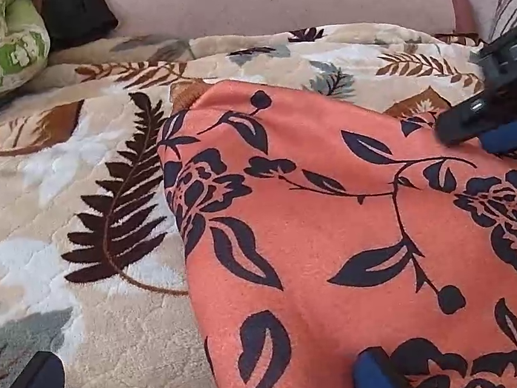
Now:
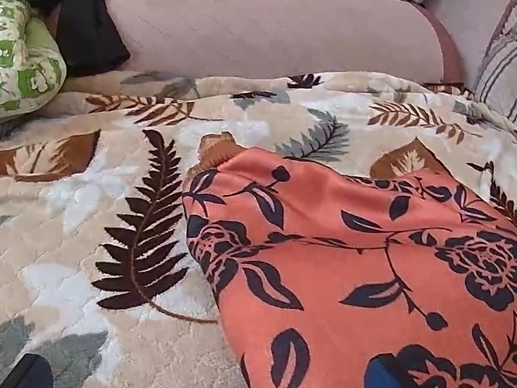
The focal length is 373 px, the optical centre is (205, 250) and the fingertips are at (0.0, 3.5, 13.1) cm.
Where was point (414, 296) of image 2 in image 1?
[425, 263]
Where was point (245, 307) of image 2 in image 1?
[211, 278]
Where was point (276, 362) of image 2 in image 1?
[246, 351]
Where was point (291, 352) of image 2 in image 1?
[267, 340]
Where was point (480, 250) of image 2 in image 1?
[507, 199]
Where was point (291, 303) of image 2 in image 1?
[267, 278]
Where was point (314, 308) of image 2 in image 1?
[299, 282]
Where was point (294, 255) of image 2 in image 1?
[276, 209]
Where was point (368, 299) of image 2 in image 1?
[367, 270]
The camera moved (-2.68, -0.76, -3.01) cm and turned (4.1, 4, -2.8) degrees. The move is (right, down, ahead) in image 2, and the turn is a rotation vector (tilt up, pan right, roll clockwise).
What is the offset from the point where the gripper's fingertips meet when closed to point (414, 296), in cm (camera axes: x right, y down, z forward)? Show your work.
In image 1: (425, 263)
Lens distortion: too large to triangulate
Estimated depth ≈ 15.5 cm
Right of the camera ≈ 9.8 cm
Down from the camera ≈ 2.2 cm
From the fingertips = (right, down, depth) − fingertips = (9.8, 2.2, 15.5) − (0.0, 3.5, 13.1) = (9.8, -1.3, 2.4) cm
Between the fingers? no
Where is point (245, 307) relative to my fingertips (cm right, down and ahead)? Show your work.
In image 1: (211, 278)
Lens distortion: small
Corrected for the turn = (211, 278) rotated by (-4.1, -4, 2.8) degrees = (183, 305)
Parallax in x = 183 − 245 = -62 px
Pixels from centre = 183 − 205 = -22 px
Depth = (focal length × move right − pixels from centre × move ahead) ÷ parallax = (373 × (-2.68) − (-22) × (-3.01)) ÷ (-62) = (-999.64 − 66.22) ÷ (-62) = -1065.86 ÷ (-62) = 17.2 cm
Right of the camera = (x − centre x) × depth ÷ focal length = (245 − 205) × 17.2 ÷ 373 = 1.8 cm
Down from the camera = (y − centre y) × depth ÷ focal length = (307 − 250) × 17.2 ÷ 373 = 2.6 cm
From the fingertips = (right, down, depth) − fingertips = (1.8, 2.6, 17.2) − (0.0, 3.5, 13.1) = (1.8, -0.9, 4.1) cm
Between the fingers? no
